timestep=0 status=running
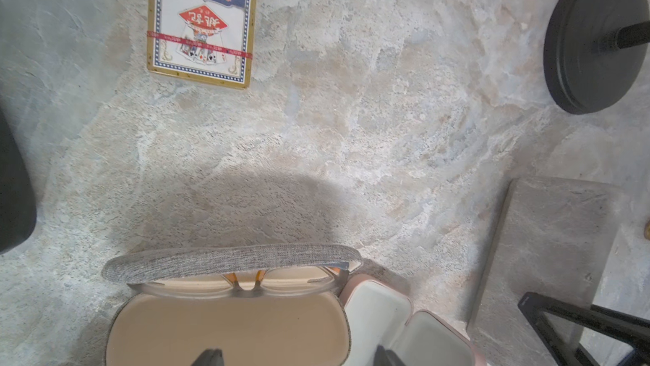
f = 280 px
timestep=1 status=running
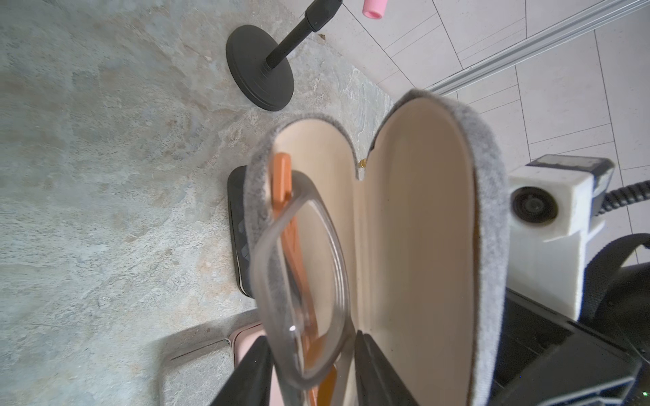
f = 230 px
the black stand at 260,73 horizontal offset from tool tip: Left by 8 centimeters
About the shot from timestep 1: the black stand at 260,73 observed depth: 33 centimeters
